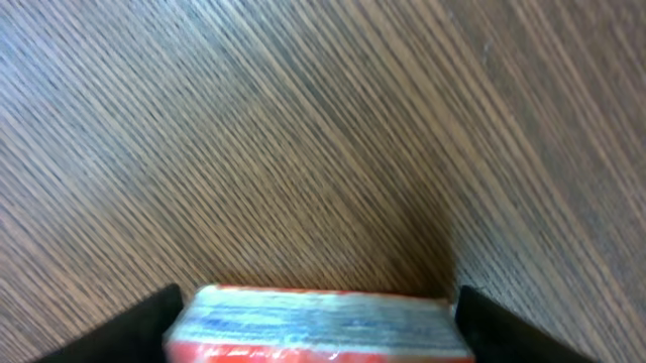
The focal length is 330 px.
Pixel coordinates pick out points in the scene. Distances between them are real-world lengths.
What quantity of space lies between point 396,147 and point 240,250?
0.059m

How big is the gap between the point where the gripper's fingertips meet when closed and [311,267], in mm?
13

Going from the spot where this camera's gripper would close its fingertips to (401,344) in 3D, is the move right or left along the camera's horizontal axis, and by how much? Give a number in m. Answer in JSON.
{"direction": "right", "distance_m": 0.020}

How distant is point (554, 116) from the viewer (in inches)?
3.71

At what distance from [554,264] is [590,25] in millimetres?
71

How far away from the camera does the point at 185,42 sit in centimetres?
9.3

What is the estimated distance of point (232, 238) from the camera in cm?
10.5

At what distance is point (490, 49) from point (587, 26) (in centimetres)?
2.7

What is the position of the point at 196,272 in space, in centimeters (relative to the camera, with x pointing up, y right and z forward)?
(-3.0, -4.1, 10.7)

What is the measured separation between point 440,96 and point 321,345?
0.074m

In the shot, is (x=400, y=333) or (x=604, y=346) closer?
(x=400, y=333)

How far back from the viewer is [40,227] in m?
0.105

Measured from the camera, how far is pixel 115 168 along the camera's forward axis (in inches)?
3.96

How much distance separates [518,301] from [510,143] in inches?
2.06

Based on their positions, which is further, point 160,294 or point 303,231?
point 303,231

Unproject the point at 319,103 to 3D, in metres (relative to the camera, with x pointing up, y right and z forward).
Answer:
(0.022, 0.000, 0.096)

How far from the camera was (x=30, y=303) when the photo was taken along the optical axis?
11.1 centimetres

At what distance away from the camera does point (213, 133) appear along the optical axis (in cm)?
9.8

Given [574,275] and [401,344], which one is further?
[574,275]

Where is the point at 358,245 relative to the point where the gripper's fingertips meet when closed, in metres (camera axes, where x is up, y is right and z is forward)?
(0.014, 0.012, 0.009)

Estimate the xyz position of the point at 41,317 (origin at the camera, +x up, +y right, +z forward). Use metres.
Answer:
(-0.047, -0.096, 0.112)

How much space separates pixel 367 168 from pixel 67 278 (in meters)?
0.106

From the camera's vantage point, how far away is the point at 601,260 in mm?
103

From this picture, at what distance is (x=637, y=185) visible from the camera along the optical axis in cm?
9.7

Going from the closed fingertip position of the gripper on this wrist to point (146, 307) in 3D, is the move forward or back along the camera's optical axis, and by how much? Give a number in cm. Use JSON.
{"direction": "back", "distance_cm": 1.9}
